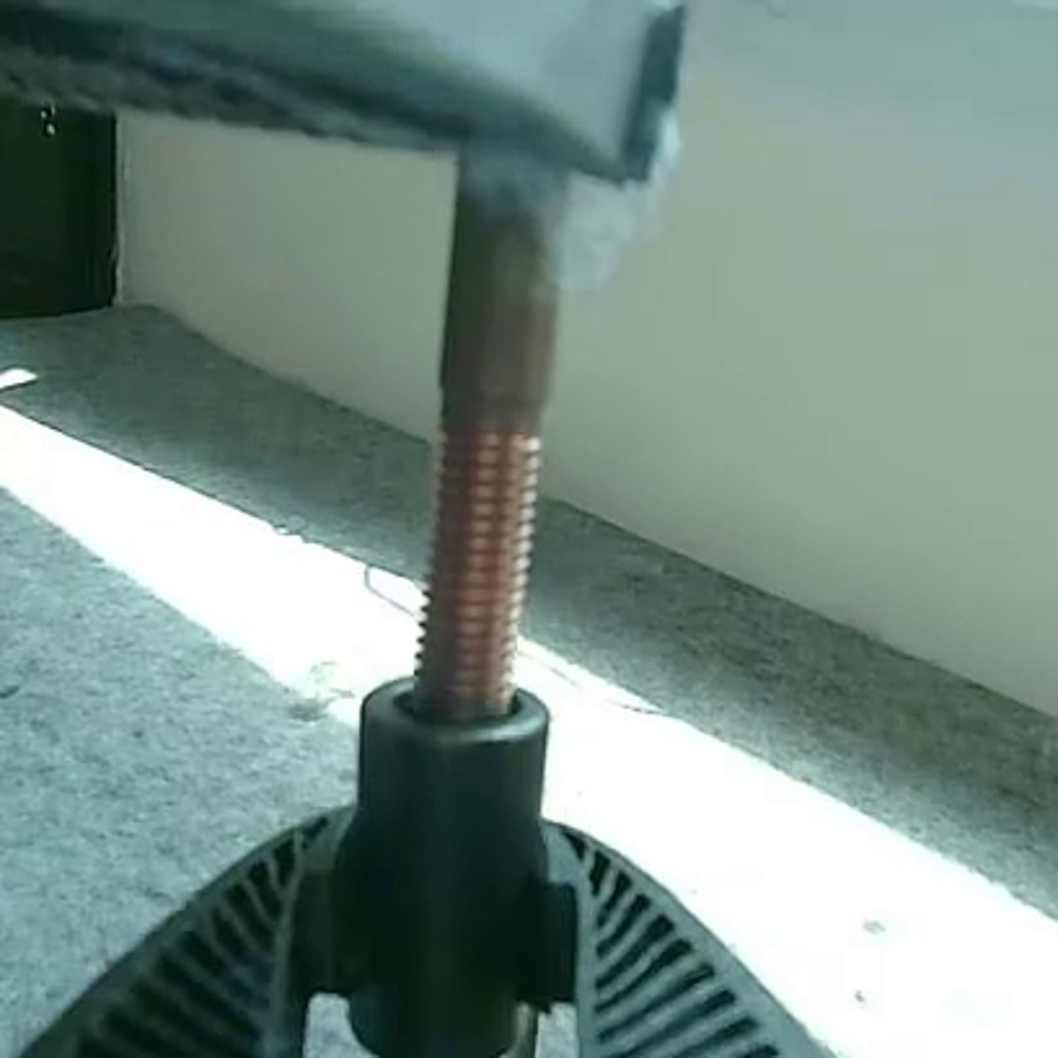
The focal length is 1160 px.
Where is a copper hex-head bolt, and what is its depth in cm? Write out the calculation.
Pixel: (503, 272)
Edges: (464, 720), (513, 186)
Size in pixels = √((513 − 464)² + (720 − 186)²) = 536 px
Physical size ≈ 5.1 cm
Depth = focal length × physical size / size in pixels = 1160 × 5.1 / 536 = 11.0 cm
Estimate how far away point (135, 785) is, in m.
0.347
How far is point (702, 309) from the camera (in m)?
0.513
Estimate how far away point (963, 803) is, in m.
0.404
